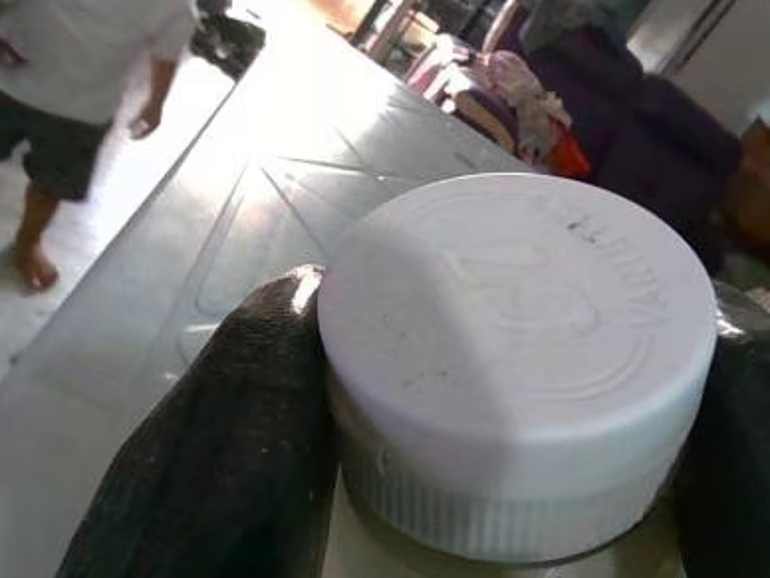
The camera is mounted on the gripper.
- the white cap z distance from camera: 7.0 cm
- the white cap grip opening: 3.1 cm
